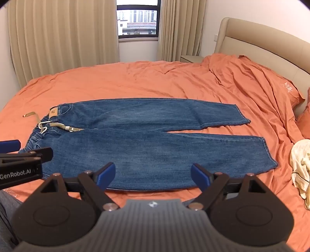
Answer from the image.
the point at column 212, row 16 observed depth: 134 centimetres
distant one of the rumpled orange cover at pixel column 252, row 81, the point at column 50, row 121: The rumpled orange cover at pixel column 252, row 81
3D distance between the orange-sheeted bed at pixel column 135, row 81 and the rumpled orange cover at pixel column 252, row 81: 75 centimetres
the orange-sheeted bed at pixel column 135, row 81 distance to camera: 80 centimetres
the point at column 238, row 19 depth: 95 centimetres
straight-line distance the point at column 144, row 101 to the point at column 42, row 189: 61 centimetres
